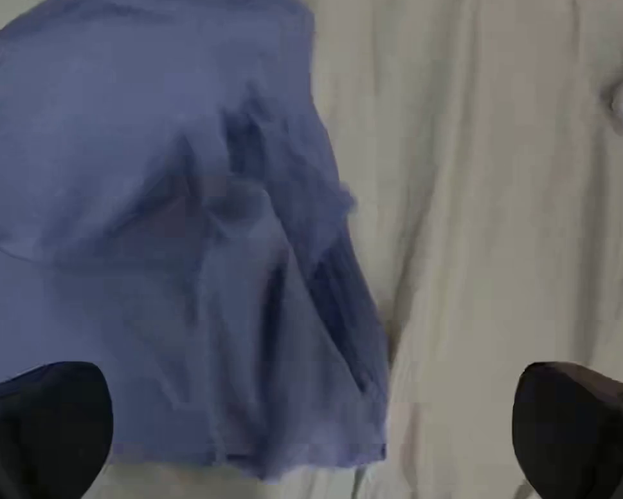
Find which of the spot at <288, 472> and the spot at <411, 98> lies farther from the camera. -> the spot at <411, 98>
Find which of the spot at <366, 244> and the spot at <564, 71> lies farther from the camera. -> the spot at <564, 71>
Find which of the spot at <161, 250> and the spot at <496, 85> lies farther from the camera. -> the spot at <496, 85>
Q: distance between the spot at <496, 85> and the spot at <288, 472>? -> 26.5 cm
